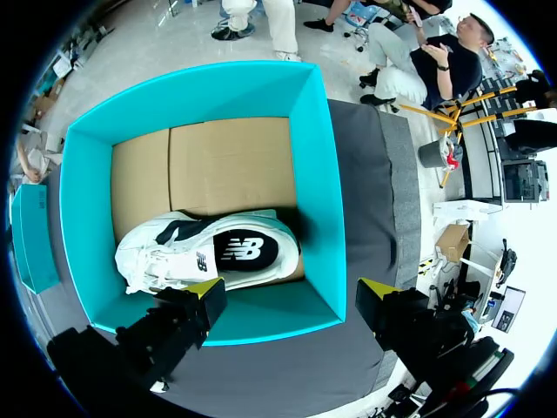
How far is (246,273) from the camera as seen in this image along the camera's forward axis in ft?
0.734

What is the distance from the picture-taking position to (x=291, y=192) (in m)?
0.294

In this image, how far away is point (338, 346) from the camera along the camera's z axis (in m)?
0.343

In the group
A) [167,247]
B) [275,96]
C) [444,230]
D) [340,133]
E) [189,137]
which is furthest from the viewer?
[444,230]

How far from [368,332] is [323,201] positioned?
1.270 feet

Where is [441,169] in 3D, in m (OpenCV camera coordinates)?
(1.578, -0.475, 1.413)

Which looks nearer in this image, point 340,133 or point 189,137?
point 189,137

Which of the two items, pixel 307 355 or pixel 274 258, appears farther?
pixel 307 355

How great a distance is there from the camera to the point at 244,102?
0.219 meters

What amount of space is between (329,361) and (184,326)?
453 millimetres

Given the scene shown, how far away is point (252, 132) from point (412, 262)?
1.527 ft

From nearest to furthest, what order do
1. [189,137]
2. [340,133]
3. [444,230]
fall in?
[189,137] → [340,133] → [444,230]

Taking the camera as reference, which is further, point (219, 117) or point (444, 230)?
point (444, 230)

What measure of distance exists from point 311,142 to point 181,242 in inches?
7.46

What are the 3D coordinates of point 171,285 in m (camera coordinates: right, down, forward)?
(-0.146, 0.086, 0.174)

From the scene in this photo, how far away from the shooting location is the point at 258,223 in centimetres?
19.6

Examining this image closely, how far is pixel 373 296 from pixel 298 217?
21.8 cm

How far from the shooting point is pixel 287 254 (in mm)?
183

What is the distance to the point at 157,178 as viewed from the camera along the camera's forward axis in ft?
0.784

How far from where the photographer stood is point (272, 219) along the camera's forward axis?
0.210 meters

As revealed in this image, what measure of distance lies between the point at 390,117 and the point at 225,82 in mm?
372

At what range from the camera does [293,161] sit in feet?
0.952

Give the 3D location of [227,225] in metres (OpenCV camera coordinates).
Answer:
(-0.070, 0.013, 0.190)
